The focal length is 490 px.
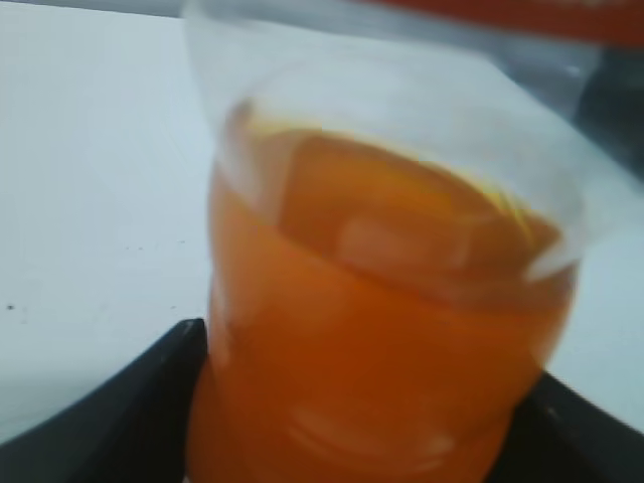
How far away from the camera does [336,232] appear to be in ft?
0.704

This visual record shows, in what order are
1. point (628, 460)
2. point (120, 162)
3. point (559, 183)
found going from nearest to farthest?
point (628, 460), point (120, 162), point (559, 183)

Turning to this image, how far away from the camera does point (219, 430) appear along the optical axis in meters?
0.096

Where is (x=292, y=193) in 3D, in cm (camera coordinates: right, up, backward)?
(-1.4, 1.5, -23.4)

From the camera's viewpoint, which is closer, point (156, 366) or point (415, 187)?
point (156, 366)

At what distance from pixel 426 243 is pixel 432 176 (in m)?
0.054

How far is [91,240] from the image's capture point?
192 mm

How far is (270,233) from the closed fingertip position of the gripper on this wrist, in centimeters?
9.6

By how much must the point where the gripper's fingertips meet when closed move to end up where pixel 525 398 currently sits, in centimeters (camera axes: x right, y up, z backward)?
(3.2, 0.2, 3.6)

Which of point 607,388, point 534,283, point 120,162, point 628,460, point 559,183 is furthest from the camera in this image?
point 559,183

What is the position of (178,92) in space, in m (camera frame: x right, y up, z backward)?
(-0.094, 0.087, -0.326)

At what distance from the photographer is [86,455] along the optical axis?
67 mm

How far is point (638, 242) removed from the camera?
23.9cm

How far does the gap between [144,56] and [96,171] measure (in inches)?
6.91

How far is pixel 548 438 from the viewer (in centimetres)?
7.5

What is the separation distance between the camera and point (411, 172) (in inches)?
10.31

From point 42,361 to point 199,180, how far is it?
115 mm

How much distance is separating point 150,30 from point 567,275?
38.3cm

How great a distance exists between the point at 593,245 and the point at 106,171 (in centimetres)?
23.2

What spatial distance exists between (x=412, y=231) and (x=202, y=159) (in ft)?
0.373

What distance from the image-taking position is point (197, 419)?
0.351 ft

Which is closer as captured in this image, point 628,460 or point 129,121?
point 628,460

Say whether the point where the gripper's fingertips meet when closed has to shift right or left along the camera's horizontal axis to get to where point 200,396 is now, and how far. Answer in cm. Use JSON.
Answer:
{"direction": "left", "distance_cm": 2.9}

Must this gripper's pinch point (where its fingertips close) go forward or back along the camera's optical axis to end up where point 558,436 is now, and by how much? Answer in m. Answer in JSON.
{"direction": "back", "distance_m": 0.048}

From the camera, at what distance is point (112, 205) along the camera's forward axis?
21.2 centimetres

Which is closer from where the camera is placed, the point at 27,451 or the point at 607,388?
the point at 27,451

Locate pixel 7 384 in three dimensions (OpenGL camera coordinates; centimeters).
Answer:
(-8.6, -4.4, -13.7)
